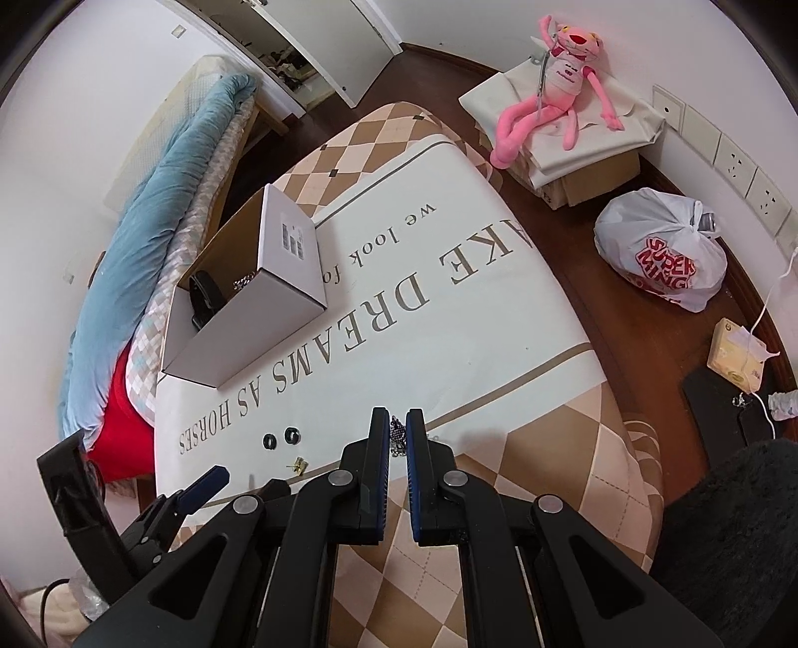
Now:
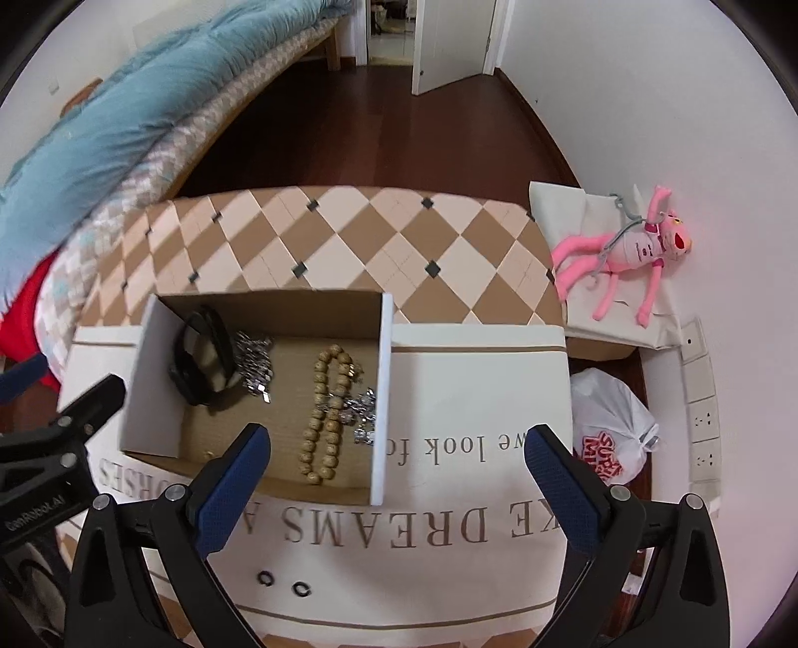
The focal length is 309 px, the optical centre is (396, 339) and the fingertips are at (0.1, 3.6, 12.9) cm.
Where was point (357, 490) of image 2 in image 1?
[313, 319]
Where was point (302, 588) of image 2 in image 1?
[292, 434]
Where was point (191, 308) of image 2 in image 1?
[190, 278]
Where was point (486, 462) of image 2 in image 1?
[400, 240]
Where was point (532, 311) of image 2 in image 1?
[407, 141]
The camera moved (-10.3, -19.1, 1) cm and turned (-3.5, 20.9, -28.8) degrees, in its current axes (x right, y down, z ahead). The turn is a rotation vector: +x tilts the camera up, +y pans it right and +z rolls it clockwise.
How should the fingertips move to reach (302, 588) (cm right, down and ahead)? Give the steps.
Match in image 1: (292, 434)
Lens distortion: too large to triangulate
Depth by eye ≈ 16.7 cm
Right of the camera ≈ -7.1 cm
Down from the camera ≈ 18.8 cm
Offset = (right, down, depth) - fingertips = (-7.1, 18.8, 16.7) - (0.1, 3.6, 12.9) = (-7.2, 15.2, 3.8) cm
Between the fingers? no
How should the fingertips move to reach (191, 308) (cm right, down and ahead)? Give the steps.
Match in image 1: (190, 278)
Lens distortion: too large to triangulate
Depth by eye ≈ 19.1 cm
Right of the camera ≈ -15.2 cm
Down from the camera ≈ -2.3 cm
Offset = (right, down, depth) - fingertips = (-15.2, -2.3, 19.1) - (0.1, 3.6, 12.9) = (-15.3, -5.9, 6.2) cm
Between the fingers? no
